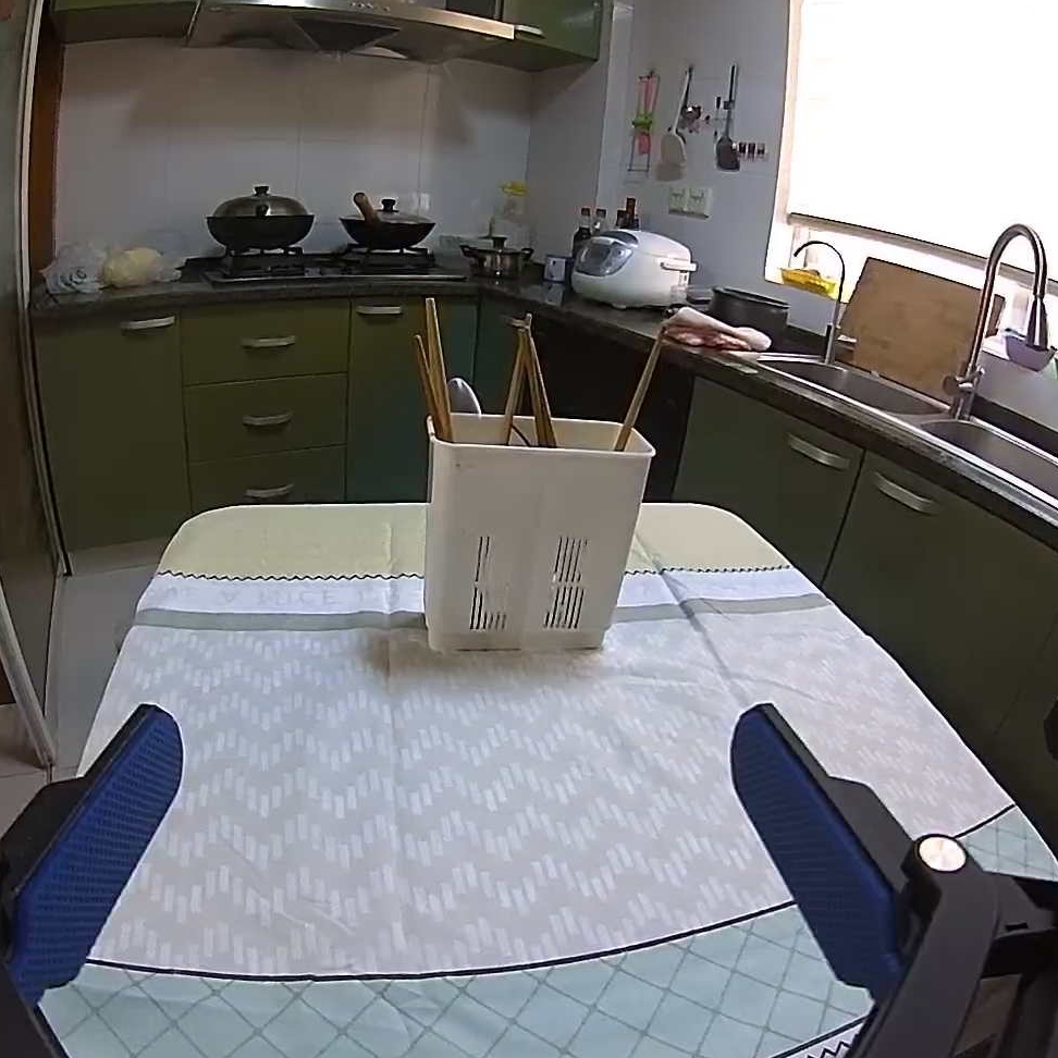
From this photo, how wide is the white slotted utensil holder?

5.4in.

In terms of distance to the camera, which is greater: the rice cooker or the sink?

The rice cooker.

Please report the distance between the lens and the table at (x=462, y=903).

11.4in.

